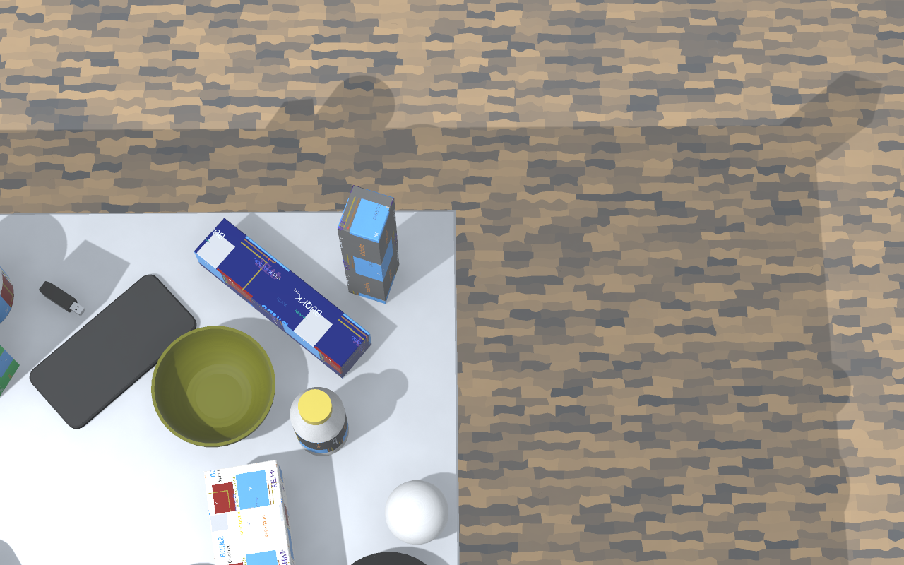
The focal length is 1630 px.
Can you measure point column 227, row 338 to point column 746, row 549? Measured in 3D, the distance from point column 227, row 338 to point column 746, row 549 is 1.13 m.
How far away does point column 221, row 489 sit from the point where this was shot? The photo places point column 221, row 489 at a depth of 1.46 m.
Between the ball at column 417, row 512 and the bottle at column 319, row 421, how far is it? As the crow flies, the bottle at column 319, row 421 to the ball at column 417, row 512 is 0.12 m.
